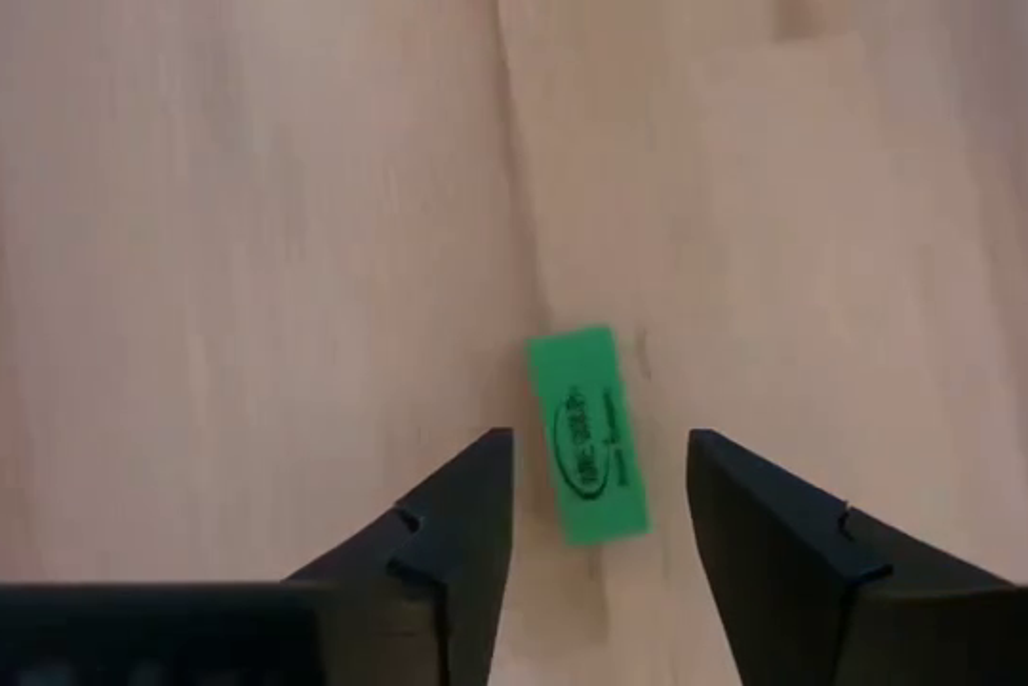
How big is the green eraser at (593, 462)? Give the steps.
Actual size ≈ 4.8 cm
Edges: (567, 332), (609, 540)
Size in the image = sqrt((609 - 567)^2 + (540 - 332)^2) = 212 px
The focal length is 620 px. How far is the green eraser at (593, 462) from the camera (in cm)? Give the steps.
Depth = focal length * actual size / size in the image = 620 * 4.8 / 212 = 14.0 cm
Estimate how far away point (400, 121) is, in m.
0.153
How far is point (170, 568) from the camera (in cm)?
14.2
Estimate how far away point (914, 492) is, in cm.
15.1
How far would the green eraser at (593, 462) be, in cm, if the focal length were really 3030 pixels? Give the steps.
Depth = focal length * actual size / size in the image = 3030 * 4.8 / 212 = 68.6 cm
